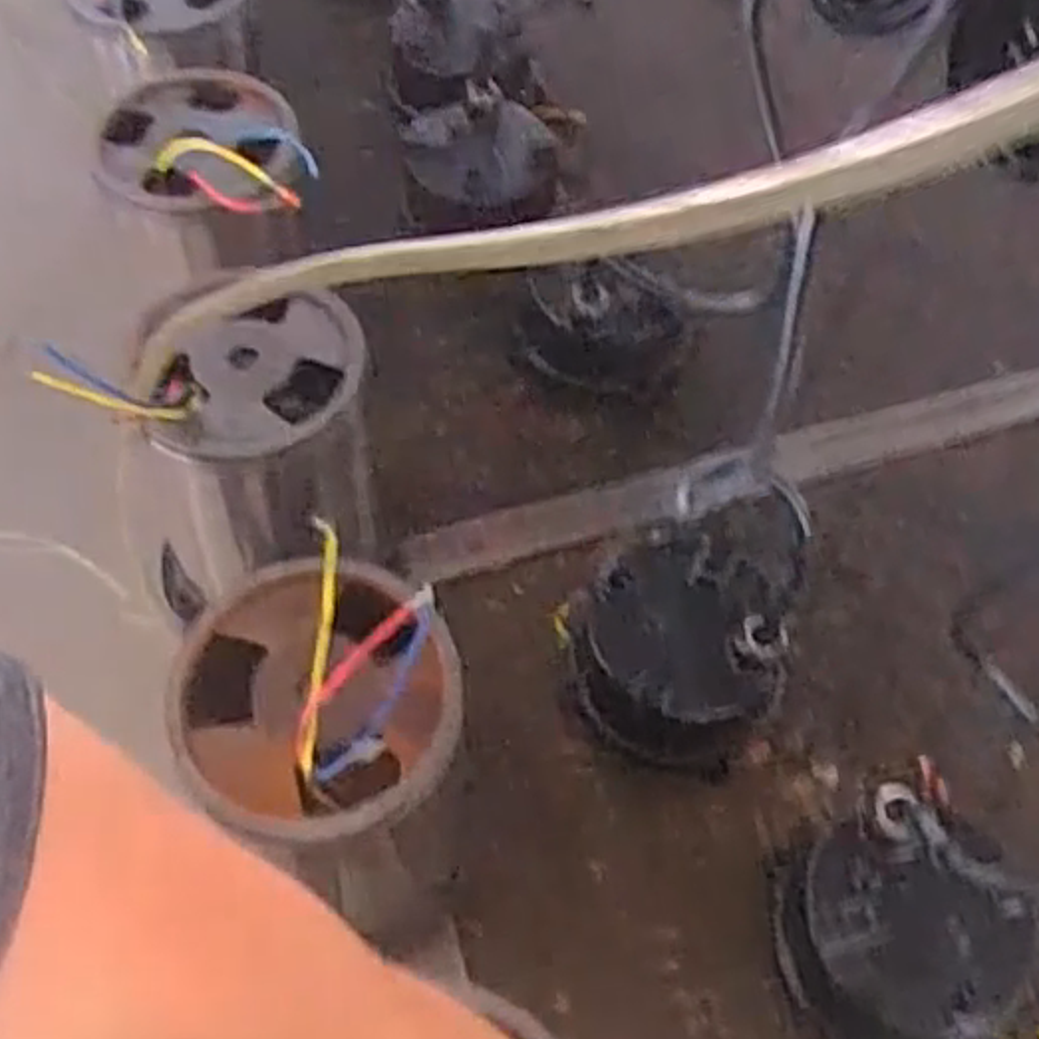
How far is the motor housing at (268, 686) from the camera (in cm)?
48.6
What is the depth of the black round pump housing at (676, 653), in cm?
68.0
